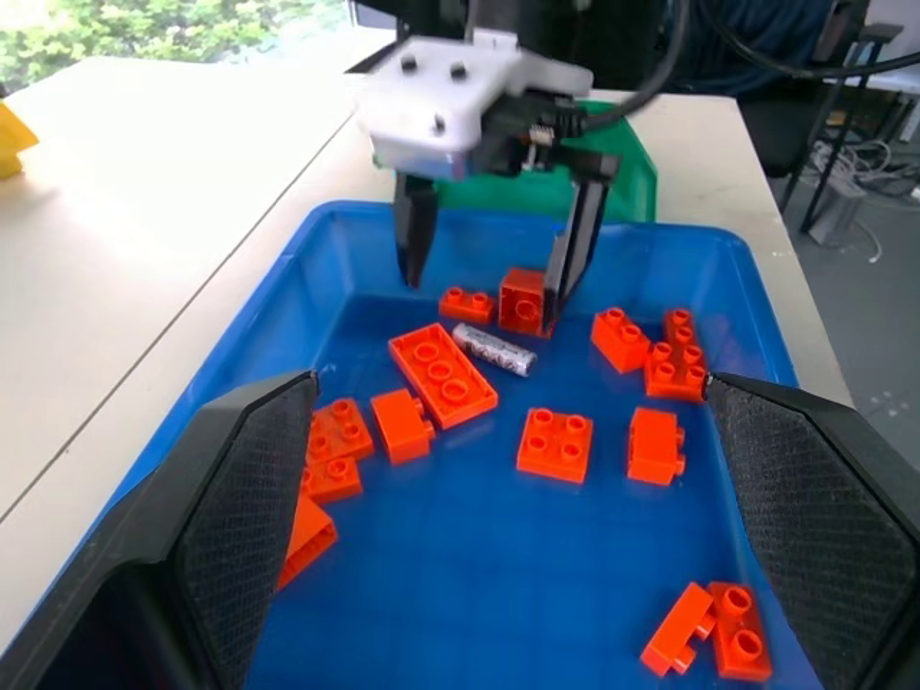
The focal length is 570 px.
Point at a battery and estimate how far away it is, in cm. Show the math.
Location: (477, 344)
Endpoints: (452, 332), (531, 366)
Size in pixels = sqrt((531 - 452)**2 + (366 - 332)**2) = 86 px
Real size ~ 4.8 cm
Depth = focal length * real size / size in pixels = 570 * 4.8 / 86 = 31.8 cm
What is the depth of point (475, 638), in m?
0.206
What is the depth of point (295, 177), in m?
0.484
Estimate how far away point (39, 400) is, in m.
0.300
